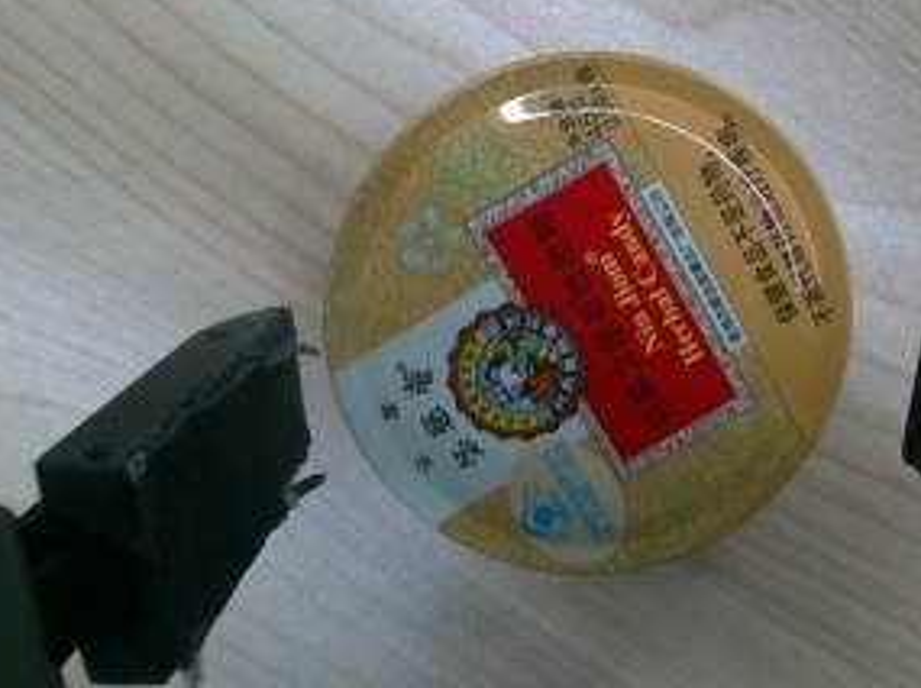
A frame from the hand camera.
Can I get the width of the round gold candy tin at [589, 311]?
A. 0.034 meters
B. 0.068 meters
B

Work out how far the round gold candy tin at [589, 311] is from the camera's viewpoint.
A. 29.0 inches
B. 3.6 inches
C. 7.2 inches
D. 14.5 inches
B

